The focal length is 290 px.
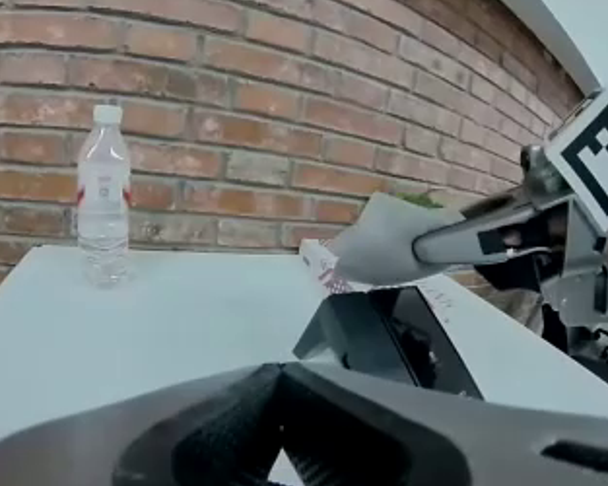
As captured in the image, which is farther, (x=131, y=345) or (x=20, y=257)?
(x=20, y=257)

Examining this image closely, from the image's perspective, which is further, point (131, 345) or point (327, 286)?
point (327, 286)

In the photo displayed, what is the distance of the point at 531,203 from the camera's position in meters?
0.184

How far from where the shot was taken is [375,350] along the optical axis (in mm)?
231

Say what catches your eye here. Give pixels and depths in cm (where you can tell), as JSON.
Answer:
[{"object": "grey cloth", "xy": [379, 247], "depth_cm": 26.8}, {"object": "black telephone", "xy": [399, 335], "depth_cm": 25.2}, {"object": "water bottle", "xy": [101, 193]}]

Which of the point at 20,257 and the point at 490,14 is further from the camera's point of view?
the point at 490,14

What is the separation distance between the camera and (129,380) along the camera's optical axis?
0.747 ft

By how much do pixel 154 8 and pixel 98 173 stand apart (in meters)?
0.273

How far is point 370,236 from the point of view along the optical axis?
10.68 inches

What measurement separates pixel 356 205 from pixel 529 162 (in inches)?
15.99

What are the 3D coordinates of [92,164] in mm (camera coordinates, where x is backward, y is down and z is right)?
(-266, -84, -230)

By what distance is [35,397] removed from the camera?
17.1 cm

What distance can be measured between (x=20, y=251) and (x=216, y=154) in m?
0.376

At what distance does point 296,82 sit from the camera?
0.455 m

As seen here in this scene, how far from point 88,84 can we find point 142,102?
87mm

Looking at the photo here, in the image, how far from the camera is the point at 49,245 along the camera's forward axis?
14.89 inches

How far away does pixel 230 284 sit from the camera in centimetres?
42.7

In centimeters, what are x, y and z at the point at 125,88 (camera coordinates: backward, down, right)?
(-34.9, -22.6, -26.0)
